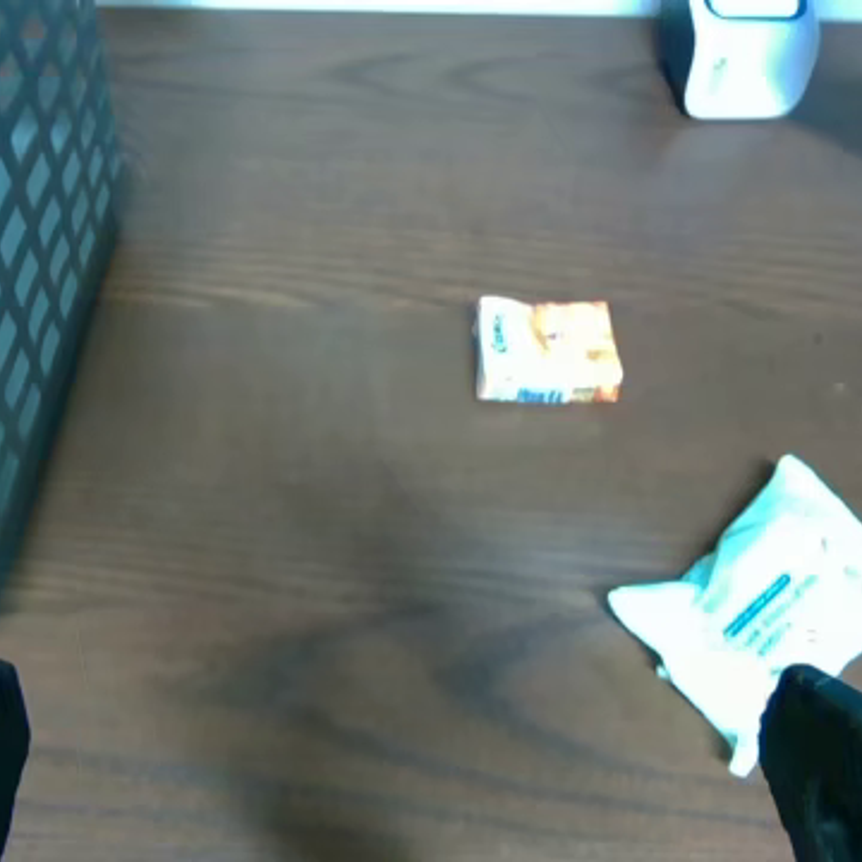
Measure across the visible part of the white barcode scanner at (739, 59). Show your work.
Physical size ≈ 10.7 cm
Edge pixels: (662, 59), (815, 59)
Size in the image = 815 - 662 = 153 px
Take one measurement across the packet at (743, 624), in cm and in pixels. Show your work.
Physical size ≈ 11.2 cm
Edge pixels: (676, 687), (857, 520)
Size in the image = √((857 - 676)² + (687 - 520)²) = 246 px
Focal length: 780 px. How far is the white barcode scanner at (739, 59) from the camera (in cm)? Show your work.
Distance from the camera = focal length · physical size / size in the image = 780 · 10.7 / 153 = 54.5 cm
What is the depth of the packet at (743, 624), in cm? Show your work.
Distance from the camera = focal length · physical size / size in the image = 780 · 11.2 / 246 = 35.5 cm
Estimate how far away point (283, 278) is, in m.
0.463
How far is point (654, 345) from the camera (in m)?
0.441
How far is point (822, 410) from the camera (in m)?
0.416
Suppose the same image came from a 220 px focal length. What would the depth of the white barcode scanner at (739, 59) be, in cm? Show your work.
Distance from the camera = focal length · physical size / size in the image = 220 · 10.7 / 153 = 15.4 cm
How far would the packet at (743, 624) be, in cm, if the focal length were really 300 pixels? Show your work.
Distance from the camera = focal length · physical size / size in the image = 300 · 11.2 / 246 = 13.7 cm
